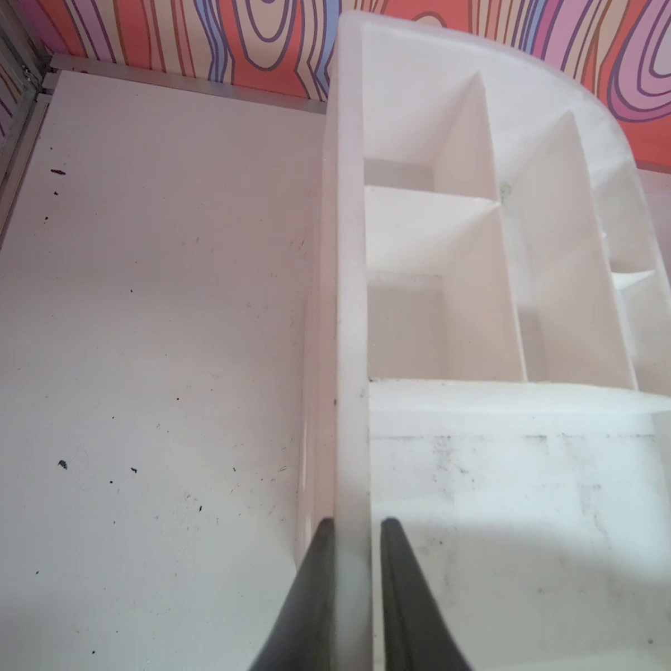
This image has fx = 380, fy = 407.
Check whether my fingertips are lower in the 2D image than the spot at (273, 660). No.
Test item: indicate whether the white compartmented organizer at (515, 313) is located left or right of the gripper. Easy: right.
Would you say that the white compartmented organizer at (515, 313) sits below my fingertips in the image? No.
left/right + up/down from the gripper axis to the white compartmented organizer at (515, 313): Shift 59 mm right and 29 mm up.
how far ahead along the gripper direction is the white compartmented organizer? 68 mm along the approach axis.
